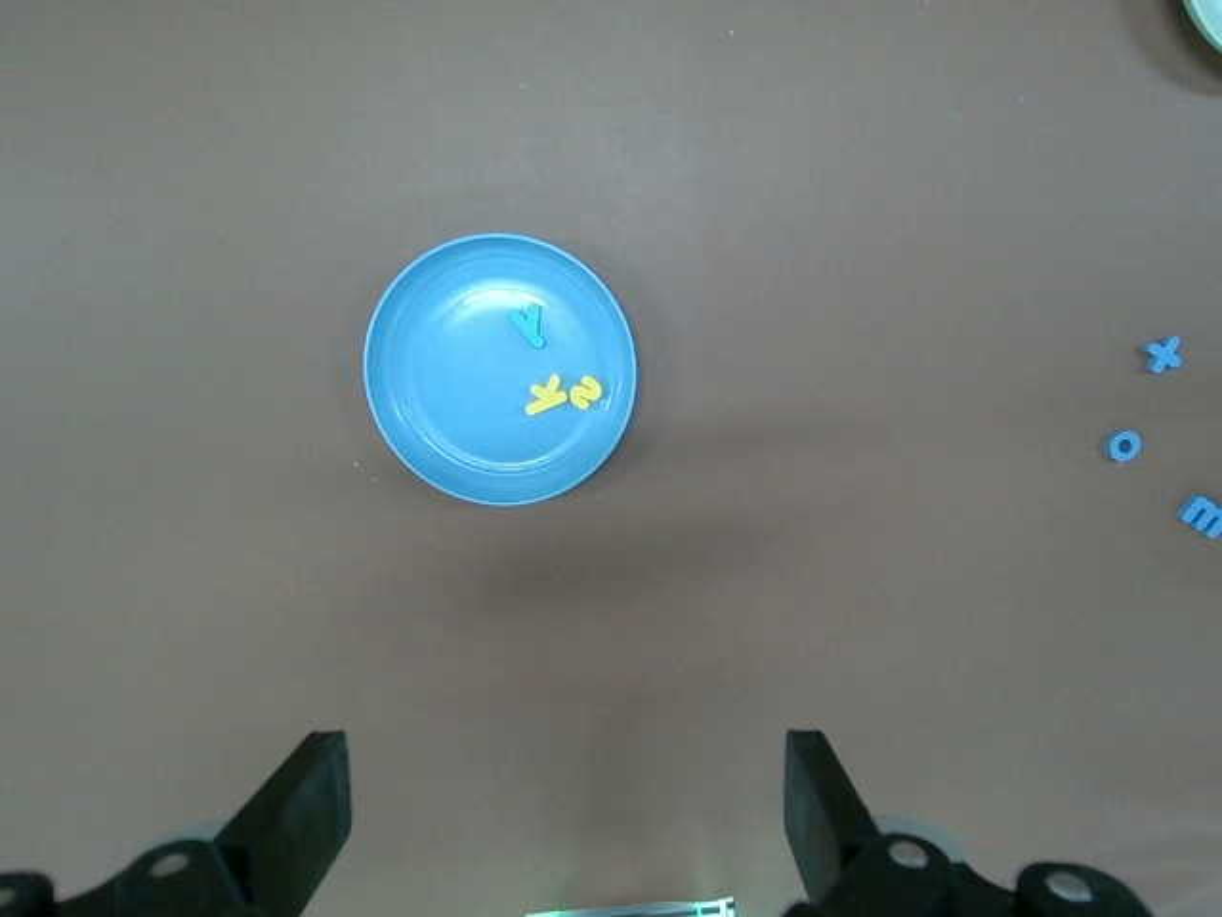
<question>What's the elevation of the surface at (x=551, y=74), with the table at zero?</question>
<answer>Its height is 0.0cm.</answer>
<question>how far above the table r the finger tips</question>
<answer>I'd estimate 41.9cm.</answer>
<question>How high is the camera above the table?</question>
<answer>It's 56.4cm up.</answer>
